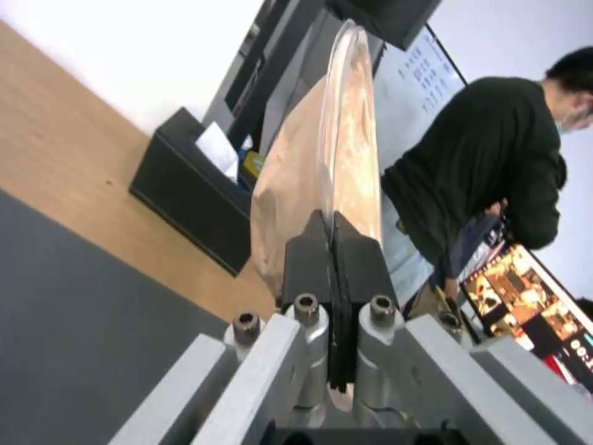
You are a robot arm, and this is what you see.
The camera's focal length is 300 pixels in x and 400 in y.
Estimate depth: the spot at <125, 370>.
11.7 inches.
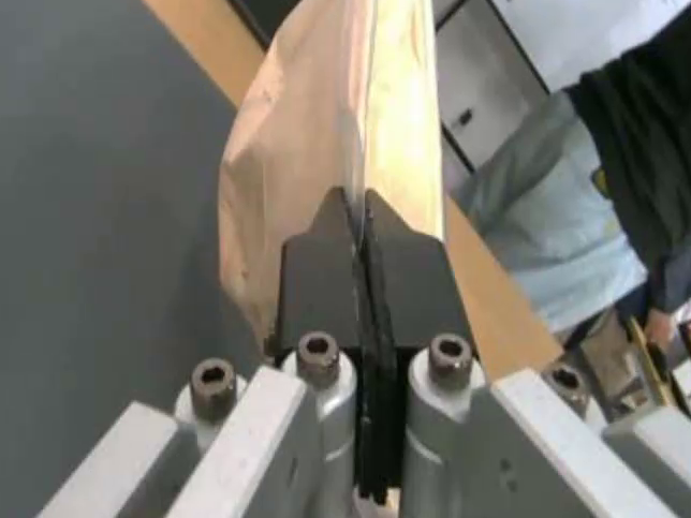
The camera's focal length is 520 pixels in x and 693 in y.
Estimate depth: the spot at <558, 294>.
45.7 inches.
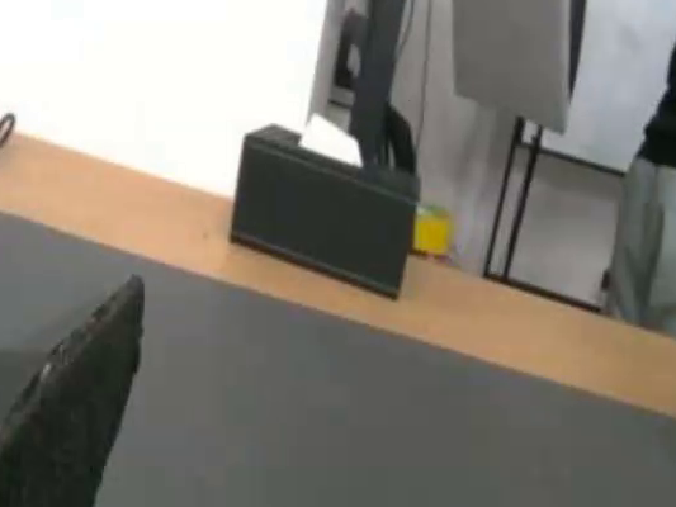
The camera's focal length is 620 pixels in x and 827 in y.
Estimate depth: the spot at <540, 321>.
30.0 inches.
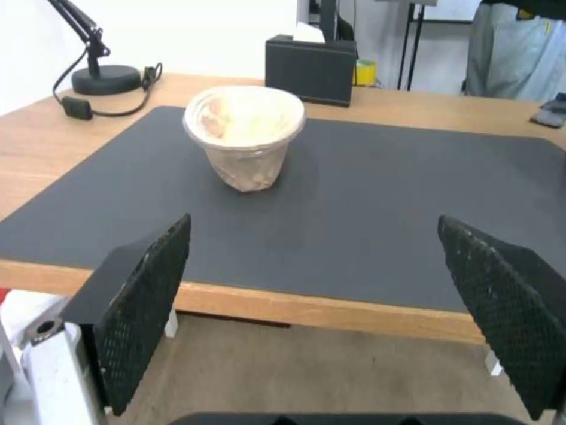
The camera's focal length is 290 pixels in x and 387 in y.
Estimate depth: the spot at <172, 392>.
39.6 inches.
